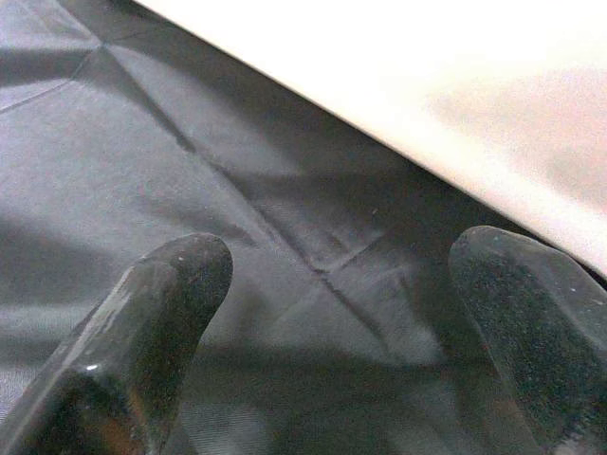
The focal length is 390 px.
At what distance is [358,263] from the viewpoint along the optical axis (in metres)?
0.168

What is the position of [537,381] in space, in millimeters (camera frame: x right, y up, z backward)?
(41, -28, -68)

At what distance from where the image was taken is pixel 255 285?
0.163 m

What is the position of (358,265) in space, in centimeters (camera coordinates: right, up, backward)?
(2.2, -1.7, -16.7)

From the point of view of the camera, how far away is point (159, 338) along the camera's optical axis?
2.55 inches

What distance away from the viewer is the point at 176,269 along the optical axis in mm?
73

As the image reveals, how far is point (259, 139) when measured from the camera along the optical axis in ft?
0.672

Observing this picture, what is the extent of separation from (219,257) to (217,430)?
0.067 meters

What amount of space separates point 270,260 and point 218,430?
7.1 cm

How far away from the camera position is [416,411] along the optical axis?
0.449 feet

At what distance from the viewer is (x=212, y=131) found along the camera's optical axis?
210mm

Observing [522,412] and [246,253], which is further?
[246,253]

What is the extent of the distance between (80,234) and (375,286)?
0.128 metres

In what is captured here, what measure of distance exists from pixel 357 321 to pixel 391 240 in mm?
42

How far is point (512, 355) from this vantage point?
0.076 meters

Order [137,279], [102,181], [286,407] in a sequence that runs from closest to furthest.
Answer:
[137,279] → [286,407] → [102,181]

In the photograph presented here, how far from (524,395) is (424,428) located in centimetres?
7.4

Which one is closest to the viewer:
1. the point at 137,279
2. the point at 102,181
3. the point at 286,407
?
the point at 137,279

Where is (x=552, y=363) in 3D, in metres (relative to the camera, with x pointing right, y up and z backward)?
(0.041, -0.023, -0.064)

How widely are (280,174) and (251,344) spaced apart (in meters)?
0.086

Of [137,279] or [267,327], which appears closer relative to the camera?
[137,279]

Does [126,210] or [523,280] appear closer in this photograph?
[523,280]

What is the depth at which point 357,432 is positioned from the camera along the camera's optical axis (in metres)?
0.131
